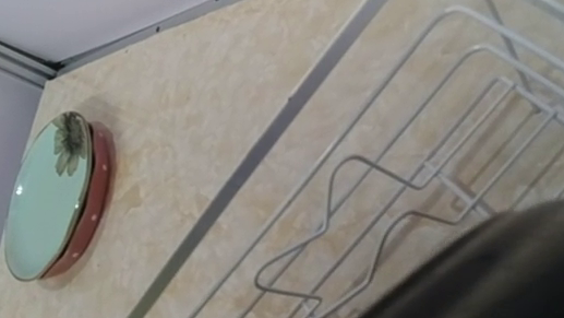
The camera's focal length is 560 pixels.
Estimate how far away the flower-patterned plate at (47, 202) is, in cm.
63.0
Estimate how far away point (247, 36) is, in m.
0.48
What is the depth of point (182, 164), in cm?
48.9
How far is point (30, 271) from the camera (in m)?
0.58
